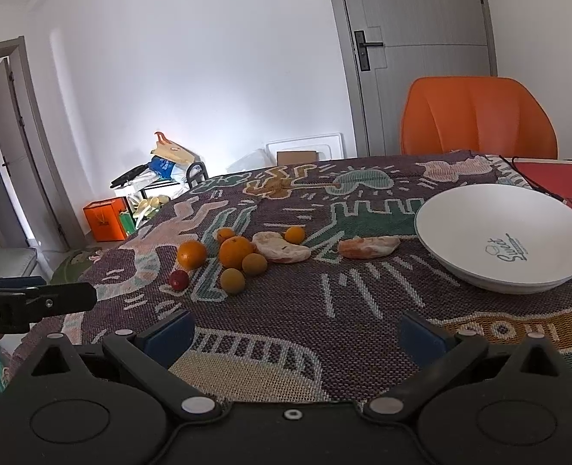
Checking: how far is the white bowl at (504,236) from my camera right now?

31.1 centimeters

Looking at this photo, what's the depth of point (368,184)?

52.6 centimeters

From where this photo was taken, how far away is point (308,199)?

52.2 centimeters

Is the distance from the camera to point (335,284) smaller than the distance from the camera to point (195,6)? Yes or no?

yes

